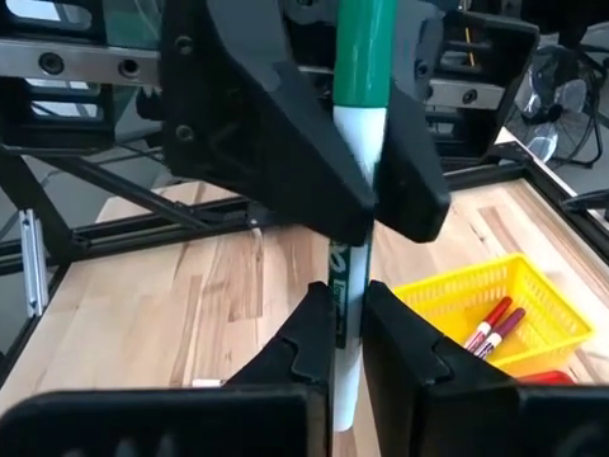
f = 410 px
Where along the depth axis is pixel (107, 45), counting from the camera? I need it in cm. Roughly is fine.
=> 12 cm.
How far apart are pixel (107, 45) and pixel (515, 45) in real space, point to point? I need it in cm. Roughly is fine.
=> 14 cm.
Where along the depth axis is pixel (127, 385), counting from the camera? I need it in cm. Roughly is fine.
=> 46 cm.
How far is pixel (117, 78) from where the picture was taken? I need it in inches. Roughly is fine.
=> 5 in.
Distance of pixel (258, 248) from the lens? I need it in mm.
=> 606 mm.
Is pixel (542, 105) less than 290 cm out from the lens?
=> Yes.
